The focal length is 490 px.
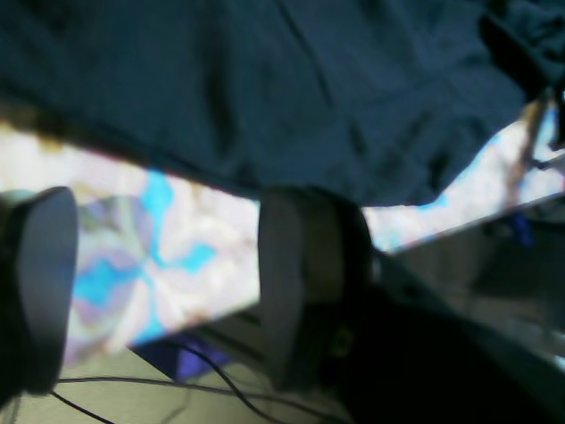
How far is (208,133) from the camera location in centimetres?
15.4

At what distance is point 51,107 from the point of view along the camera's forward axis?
0.354ft

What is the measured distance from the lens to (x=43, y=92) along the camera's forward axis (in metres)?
0.11

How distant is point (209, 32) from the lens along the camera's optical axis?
14.8 centimetres

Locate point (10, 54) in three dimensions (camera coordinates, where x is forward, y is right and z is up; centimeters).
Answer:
(9.8, -5.9, 3.4)

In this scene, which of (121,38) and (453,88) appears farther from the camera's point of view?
(453,88)

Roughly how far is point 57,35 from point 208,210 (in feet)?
0.24

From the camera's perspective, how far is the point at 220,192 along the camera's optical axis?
165 mm

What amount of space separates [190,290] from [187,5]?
0.09 metres

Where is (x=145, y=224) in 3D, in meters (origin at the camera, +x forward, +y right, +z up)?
(0.140, -0.041, -0.004)

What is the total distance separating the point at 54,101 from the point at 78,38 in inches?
0.64

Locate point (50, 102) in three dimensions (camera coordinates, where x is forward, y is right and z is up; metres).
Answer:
(0.108, -0.054, 0.026)

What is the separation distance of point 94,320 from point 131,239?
0.085ft

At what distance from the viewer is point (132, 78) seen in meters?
0.13

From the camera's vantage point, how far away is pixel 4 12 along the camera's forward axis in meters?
0.10

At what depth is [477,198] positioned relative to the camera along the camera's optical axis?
399mm

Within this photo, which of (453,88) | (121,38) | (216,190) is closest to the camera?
(121,38)

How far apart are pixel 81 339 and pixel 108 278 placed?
0.062 feet

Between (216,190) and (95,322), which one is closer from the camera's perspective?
(95,322)

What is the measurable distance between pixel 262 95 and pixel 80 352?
0.342ft

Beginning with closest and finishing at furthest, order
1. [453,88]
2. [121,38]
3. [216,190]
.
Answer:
1. [121,38]
2. [216,190]
3. [453,88]

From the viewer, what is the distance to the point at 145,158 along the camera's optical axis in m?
0.14

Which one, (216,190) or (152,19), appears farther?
(216,190)
